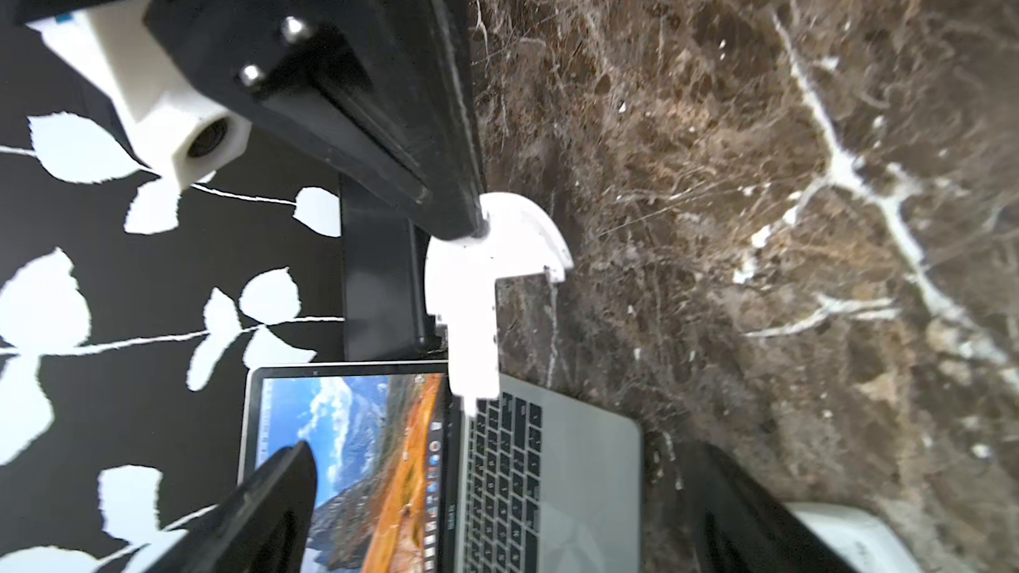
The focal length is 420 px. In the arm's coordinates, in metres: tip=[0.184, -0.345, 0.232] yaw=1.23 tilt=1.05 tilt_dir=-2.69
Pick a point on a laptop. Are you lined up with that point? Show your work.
Laptop: pixel (484, 513)
Where the gripper would land if lowered vertically: (806, 374)
Error right in the picture ≈ -0.278 m
Error up in the picture ≈ -0.149 m
Picture right, in the arm's axes = (cos(yaw), sin(yaw)) = (cos(1.23), sin(1.23)) = (0.334, 0.942)
Picture up, in the arm's axes = (-sin(yaw), cos(yaw)) = (-0.942, 0.334)
Move = error right × picture right + error up × picture up = -0.278 × (0.334, 0.942) + (-0.149) × (-0.942, 0.334) = (0.048, -0.312) m
Goal = tip + move = (0.184, -0.345) + (0.048, -0.312) = (0.232, -0.657) m
Distance to move = √(0.048² + (-0.312)²) = 0.316 m
Lined up (within 0.02 m)? 0.316 ≥ 0.02, so no
